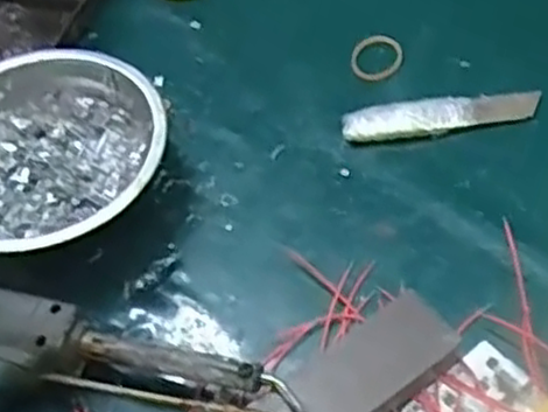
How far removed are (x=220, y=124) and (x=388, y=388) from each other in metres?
0.18

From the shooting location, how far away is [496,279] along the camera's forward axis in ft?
1.28

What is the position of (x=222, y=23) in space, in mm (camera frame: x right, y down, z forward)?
(-31, -109, 511)

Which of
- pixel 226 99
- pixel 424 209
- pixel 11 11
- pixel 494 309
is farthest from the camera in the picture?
pixel 11 11

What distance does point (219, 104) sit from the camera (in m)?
0.48

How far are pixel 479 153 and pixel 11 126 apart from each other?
0.821 feet

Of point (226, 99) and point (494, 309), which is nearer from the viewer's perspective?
point (494, 309)

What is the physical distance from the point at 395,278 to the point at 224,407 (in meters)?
0.10

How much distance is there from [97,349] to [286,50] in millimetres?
210

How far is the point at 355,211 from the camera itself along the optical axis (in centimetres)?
42.4

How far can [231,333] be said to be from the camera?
0.40 metres

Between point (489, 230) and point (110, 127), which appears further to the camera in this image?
point (110, 127)

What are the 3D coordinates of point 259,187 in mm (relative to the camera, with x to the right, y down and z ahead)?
(-7, -10, 438)

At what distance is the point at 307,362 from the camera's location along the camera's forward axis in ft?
1.21

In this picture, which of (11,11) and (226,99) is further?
(11,11)

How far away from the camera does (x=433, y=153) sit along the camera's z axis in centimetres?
43.9

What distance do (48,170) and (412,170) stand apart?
0.19m

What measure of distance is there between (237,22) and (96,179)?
13.5 cm

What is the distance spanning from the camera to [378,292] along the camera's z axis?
1.282ft

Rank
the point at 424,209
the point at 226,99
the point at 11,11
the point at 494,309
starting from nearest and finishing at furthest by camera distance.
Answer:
the point at 494,309 < the point at 424,209 < the point at 226,99 < the point at 11,11

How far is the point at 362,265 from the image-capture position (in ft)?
1.32

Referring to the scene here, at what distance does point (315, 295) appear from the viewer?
1.302ft

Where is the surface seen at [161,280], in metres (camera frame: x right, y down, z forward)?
(-0.055, 0.036, 0.413)
